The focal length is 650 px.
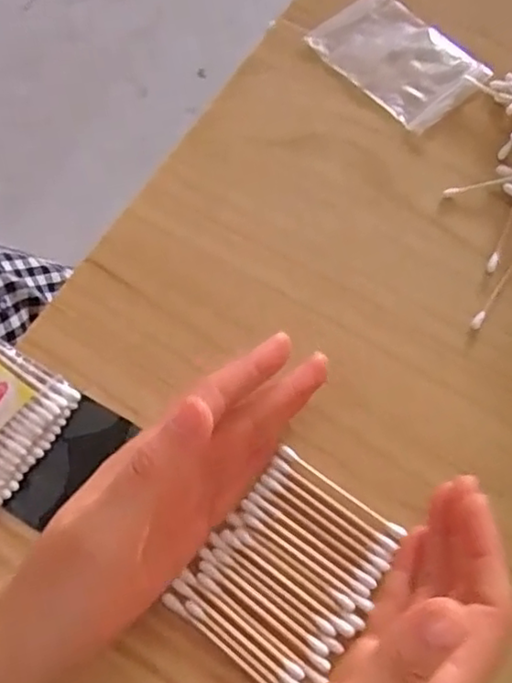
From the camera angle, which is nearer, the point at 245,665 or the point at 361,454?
the point at 245,665

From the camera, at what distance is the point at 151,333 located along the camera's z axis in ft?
1.126

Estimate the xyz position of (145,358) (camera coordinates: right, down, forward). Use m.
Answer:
(-0.055, 0.009, 0.338)

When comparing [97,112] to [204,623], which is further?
[97,112]

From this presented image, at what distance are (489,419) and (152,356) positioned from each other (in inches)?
6.77

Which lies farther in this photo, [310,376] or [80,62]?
[80,62]

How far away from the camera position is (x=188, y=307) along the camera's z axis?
1.136ft

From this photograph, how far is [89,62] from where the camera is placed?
1080 millimetres

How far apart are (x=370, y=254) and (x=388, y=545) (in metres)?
0.149

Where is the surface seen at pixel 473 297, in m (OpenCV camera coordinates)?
(0.115, -0.023, 0.331)

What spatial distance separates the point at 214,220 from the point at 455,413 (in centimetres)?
16.4

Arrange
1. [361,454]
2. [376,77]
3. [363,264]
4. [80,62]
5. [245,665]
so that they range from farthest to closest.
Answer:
[80,62], [376,77], [363,264], [361,454], [245,665]

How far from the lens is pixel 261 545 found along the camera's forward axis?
29.6 cm

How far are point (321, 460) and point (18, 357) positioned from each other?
15.7cm

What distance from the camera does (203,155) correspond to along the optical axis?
0.373m

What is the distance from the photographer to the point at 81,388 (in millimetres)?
330

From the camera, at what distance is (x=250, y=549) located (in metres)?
0.296

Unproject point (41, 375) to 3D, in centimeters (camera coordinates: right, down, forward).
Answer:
(-10.3, 1.6, 33.0)

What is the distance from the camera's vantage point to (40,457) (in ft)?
1.050

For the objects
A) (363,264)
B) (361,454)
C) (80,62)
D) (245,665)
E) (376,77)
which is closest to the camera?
(245,665)

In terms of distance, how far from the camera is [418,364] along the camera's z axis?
0.322 m

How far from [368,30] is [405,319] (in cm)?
19.4

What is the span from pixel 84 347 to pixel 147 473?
136mm
